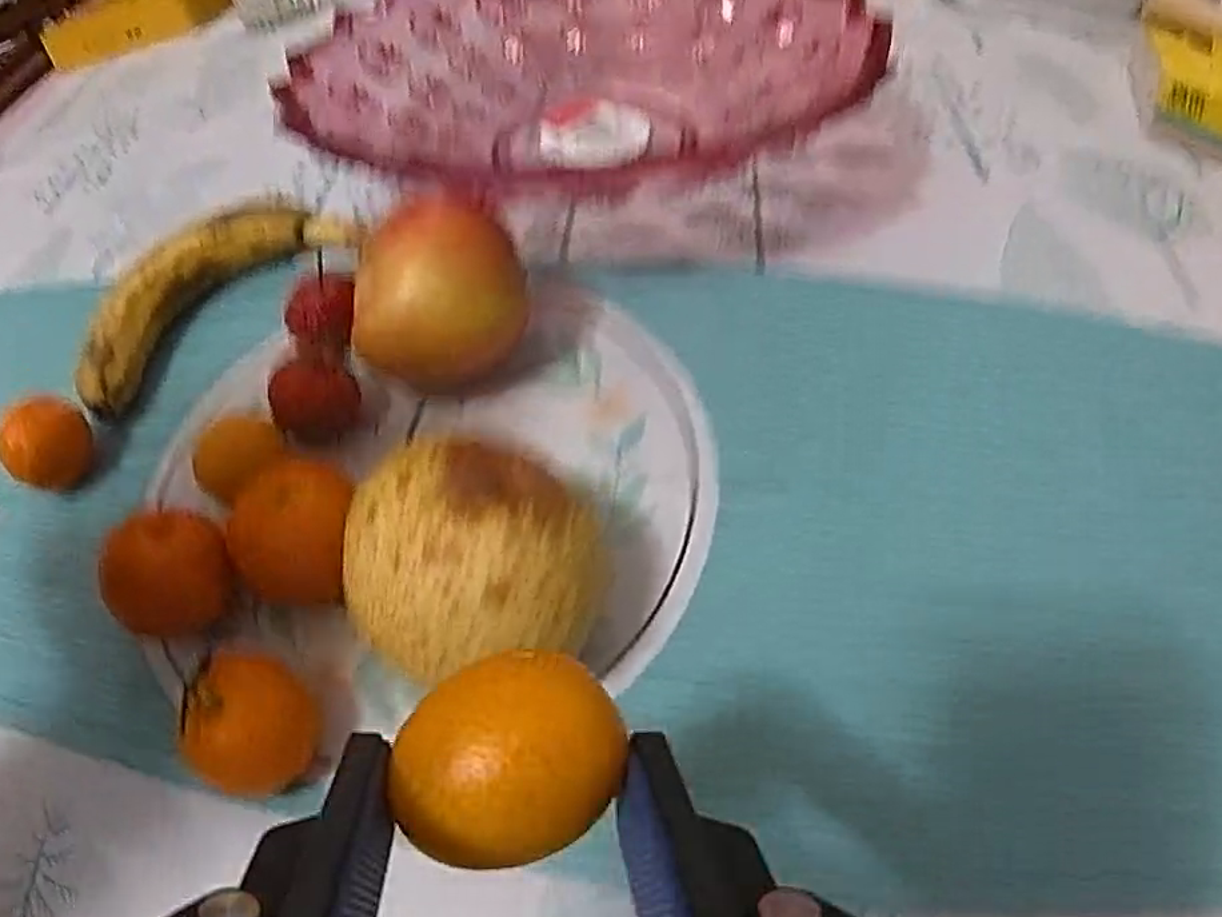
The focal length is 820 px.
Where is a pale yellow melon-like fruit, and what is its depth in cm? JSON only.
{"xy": [476, 559], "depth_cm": 18.2}
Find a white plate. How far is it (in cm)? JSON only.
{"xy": [670, 426], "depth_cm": 26.3}
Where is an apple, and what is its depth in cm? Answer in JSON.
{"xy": [443, 292], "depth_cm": 24.3}
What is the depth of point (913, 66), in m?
0.37
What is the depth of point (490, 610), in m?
0.18
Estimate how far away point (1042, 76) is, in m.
0.36
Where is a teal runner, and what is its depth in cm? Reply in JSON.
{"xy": [1103, 533], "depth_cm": 21.3}
